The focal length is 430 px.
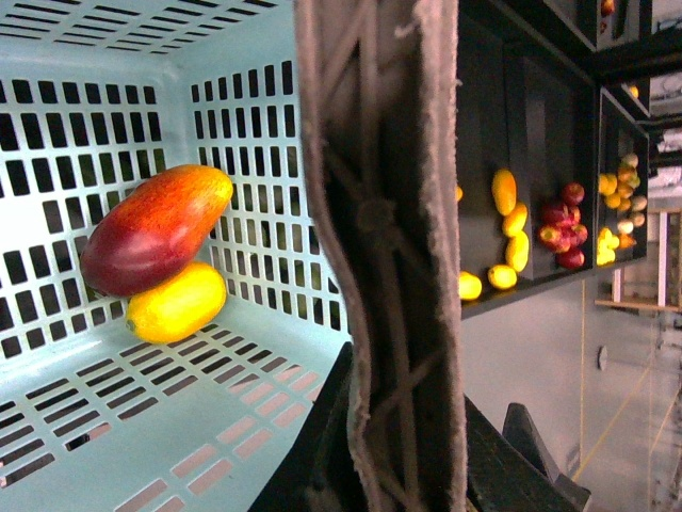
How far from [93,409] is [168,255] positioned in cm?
10.5

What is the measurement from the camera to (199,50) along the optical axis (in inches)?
11.58

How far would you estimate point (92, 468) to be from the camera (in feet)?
0.737

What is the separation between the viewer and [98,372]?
0.290 meters

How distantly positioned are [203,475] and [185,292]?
0.134 meters

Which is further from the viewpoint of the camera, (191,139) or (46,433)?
(191,139)

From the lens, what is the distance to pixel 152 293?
29.8 cm

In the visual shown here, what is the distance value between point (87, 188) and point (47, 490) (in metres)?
0.180

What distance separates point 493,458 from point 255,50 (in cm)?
27.6

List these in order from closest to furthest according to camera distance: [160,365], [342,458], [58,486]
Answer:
1. [342,458]
2. [58,486]
3. [160,365]

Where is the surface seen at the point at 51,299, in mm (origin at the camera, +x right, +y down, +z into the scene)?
(-196, 26, 286)

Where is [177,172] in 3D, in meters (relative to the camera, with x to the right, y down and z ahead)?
(-0.111, -0.061, 0.290)

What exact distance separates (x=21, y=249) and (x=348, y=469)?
11.05 inches

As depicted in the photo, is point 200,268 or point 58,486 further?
point 200,268

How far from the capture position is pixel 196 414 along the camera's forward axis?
25.9 centimetres

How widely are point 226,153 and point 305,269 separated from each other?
0.105 meters

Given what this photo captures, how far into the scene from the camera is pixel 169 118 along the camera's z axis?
1.050 feet

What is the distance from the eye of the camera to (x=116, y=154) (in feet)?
0.961

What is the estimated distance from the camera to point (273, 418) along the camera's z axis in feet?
0.829

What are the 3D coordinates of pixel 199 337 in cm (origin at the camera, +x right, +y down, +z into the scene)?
(-10.9, 5.9, 33.1)

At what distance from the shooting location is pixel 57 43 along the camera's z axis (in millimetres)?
257

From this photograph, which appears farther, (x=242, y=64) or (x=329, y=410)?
(x=242, y=64)

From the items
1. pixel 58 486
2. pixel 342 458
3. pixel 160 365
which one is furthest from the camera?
pixel 160 365
